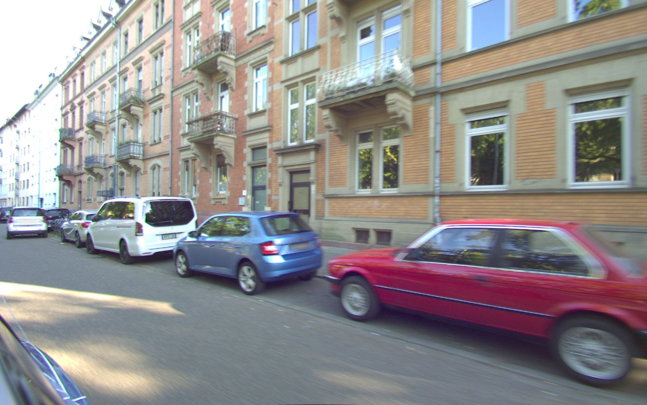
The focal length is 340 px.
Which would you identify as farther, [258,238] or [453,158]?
[453,158]

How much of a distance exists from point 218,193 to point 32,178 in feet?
169

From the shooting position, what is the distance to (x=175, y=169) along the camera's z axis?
20.0 metres

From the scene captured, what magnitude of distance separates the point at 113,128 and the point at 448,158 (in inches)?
1102

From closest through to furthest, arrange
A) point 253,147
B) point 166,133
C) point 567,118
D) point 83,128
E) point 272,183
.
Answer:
point 567,118 < point 272,183 < point 253,147 < point 166,133 < point 83,128

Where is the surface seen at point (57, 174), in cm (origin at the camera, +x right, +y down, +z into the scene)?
(-2784, -273, 3582)

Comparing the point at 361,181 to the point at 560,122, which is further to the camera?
the point at 361,181

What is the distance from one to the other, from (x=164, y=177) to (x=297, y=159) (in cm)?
1184

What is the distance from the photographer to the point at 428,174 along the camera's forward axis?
941 centimetres

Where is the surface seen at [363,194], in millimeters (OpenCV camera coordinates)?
(1455, -200, 10772)

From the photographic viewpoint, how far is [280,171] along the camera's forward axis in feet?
44.5

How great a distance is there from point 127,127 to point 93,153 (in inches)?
344

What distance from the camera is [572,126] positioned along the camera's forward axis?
24.8ft

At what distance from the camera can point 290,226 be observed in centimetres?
627

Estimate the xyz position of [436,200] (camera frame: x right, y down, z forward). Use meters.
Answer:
(3.23, -0.01, 9.23)

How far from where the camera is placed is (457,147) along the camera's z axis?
9034mm

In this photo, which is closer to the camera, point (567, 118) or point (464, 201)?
point (567, 118)

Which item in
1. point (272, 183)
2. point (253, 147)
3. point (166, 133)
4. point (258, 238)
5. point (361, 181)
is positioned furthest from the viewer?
point (166, 133)

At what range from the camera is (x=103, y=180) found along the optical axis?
2861 cm

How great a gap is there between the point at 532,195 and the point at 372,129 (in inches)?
196

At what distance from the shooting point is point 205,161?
683 inches

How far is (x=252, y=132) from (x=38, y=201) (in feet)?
158

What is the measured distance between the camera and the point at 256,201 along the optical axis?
15535 millimetres
